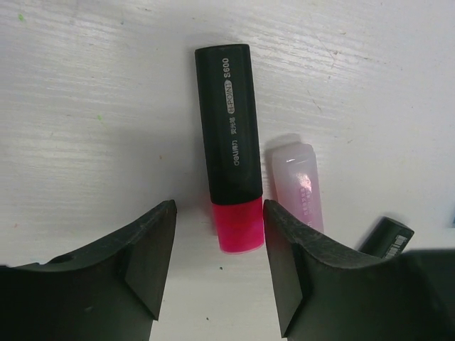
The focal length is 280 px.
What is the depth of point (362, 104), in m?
0.15
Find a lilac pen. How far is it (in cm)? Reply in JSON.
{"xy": [294, 166], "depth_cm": 14.6}
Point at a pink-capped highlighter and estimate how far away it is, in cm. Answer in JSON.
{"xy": [223, 67], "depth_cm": 11.7}
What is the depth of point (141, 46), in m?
0.12
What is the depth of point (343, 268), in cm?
4.9
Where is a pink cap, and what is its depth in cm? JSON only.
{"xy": [239, 223], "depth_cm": 14.5}
